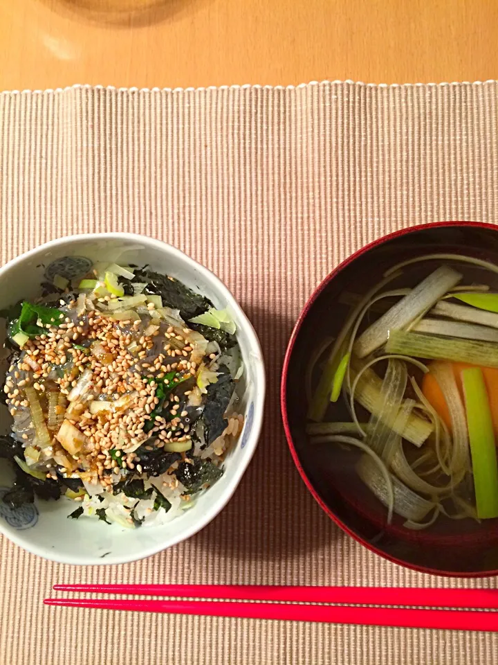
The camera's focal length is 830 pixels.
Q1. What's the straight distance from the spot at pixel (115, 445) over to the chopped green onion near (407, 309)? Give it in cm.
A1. 13.1

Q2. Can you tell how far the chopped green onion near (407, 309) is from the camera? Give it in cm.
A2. 33.6

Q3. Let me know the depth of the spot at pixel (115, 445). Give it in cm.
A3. 33.9

